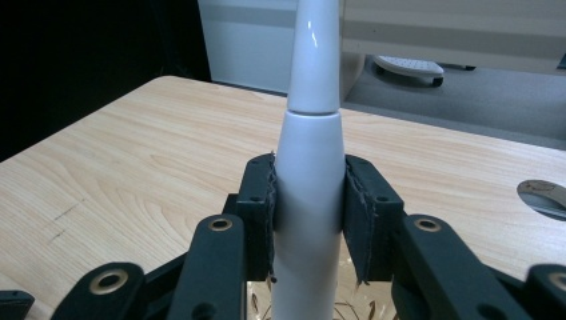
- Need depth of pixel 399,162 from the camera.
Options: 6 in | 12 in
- 12 in
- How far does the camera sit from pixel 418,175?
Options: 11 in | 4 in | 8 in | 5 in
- 11 in
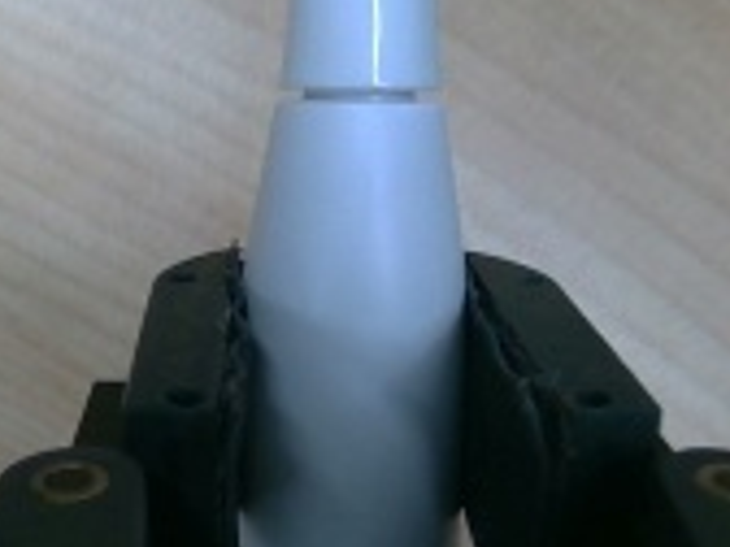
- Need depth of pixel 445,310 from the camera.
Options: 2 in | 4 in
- 4 in
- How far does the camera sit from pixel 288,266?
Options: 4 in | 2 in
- 4 in
